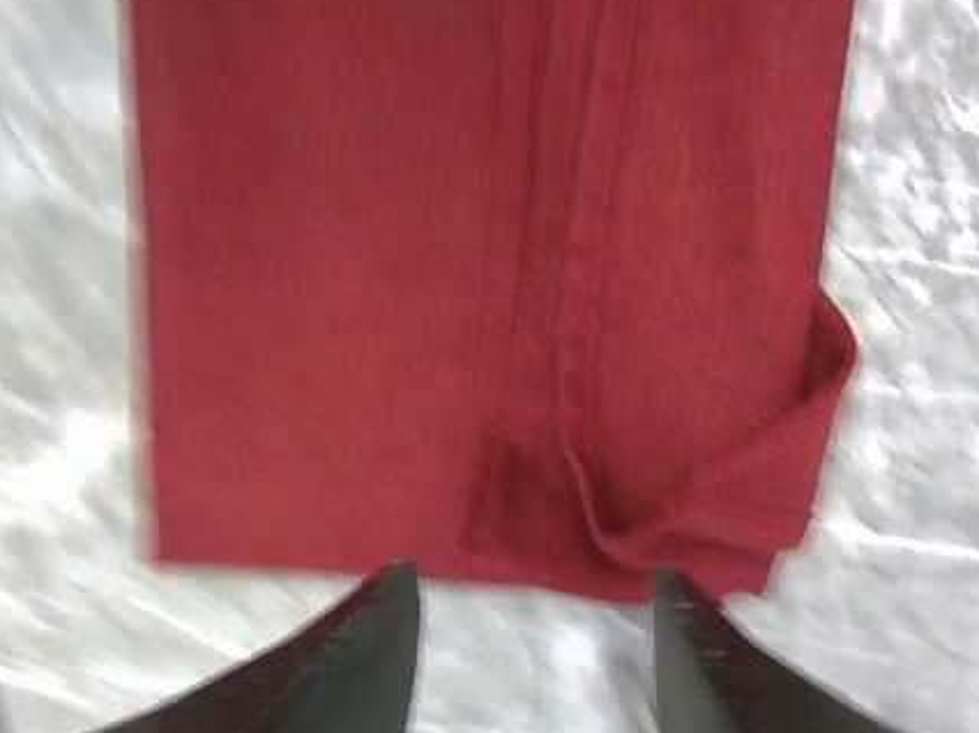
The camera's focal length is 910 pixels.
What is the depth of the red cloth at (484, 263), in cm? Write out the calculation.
Physical size: about 17.0 cm
Edges: (146, 263), (818, 263)
Size in pixels = 818 - 146 = 672 px
Depth = focal length * physical size / size in pixels = 910 * 17.0 / 672 = 23.0 cm
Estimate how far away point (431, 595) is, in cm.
25.8
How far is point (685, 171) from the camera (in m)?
0.22
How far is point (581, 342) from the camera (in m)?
0.23
